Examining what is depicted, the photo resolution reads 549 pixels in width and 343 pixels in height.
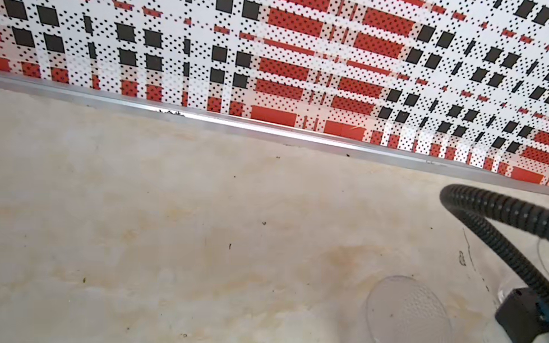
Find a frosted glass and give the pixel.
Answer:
(401, 336)

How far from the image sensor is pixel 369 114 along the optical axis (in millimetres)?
589

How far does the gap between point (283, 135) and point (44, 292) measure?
0.332m

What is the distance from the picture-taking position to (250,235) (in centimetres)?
43.3

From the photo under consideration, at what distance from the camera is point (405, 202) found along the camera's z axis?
1.679 feet

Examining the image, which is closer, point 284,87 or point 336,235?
point 336,235

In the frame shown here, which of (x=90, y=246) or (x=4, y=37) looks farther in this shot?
(x=4, y=37)

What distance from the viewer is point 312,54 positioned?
0.518m

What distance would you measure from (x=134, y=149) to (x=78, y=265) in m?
0.144

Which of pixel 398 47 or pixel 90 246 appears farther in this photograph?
pixel 398 47

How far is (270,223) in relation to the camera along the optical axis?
44.8 centimetres

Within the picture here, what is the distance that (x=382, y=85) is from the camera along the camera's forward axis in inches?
21.61

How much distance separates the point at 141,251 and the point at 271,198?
0.152 meters

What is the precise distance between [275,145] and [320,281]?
0.640 feet

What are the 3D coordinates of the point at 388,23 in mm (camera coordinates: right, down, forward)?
(151, -181, 480)

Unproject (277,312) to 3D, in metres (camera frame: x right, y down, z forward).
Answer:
(0.006, 0.133, 0.380)

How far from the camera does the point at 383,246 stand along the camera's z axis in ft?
1.495

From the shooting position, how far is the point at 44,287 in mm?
364
